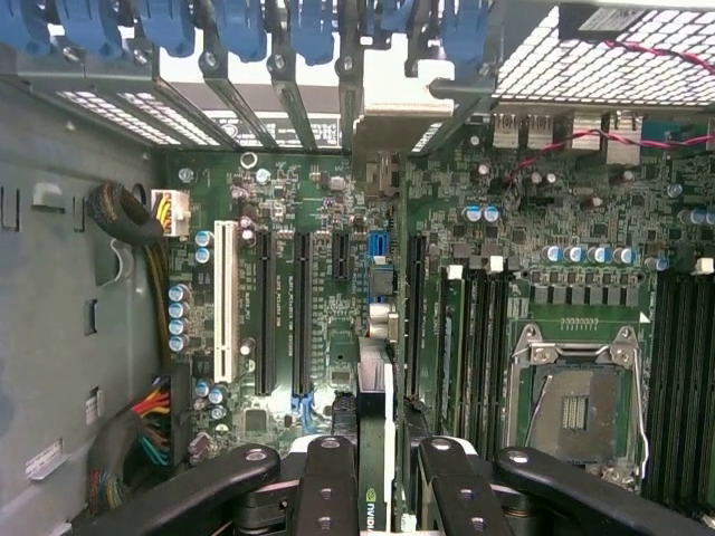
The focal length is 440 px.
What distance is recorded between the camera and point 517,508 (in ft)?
0.304

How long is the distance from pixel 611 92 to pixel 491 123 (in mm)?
56

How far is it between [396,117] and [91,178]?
0.129m

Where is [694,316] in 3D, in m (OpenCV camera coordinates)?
(0.192, 0.025, 0.247)

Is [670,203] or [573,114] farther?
[670,203]

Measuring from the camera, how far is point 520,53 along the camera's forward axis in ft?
0.502

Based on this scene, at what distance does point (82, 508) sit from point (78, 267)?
0.324 feet

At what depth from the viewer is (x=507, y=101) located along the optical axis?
20.5cm

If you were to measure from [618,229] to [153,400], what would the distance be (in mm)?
263

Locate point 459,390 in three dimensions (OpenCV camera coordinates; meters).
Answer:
(0.058, 0.066, 0.248)

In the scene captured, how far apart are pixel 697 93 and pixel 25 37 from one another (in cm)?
24.9

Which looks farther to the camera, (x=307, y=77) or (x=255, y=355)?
(x=255, y=355)

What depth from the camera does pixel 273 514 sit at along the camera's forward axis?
89mm

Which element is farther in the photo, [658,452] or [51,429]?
[658,452]

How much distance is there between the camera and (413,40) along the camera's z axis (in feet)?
0.417

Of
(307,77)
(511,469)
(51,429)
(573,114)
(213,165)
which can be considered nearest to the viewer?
(511,469)

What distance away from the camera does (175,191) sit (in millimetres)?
218

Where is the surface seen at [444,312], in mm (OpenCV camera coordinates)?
(49, 22, 245)

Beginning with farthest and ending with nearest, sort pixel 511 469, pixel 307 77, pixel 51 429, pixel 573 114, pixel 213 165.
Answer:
pixel 213 165, pixel 573 114, pixel 51 429, pixel 307 77, pixel 511 469

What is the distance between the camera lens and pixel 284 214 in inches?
9.49

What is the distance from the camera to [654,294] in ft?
0.815

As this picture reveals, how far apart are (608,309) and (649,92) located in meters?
0.118

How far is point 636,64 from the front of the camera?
158 millimetres
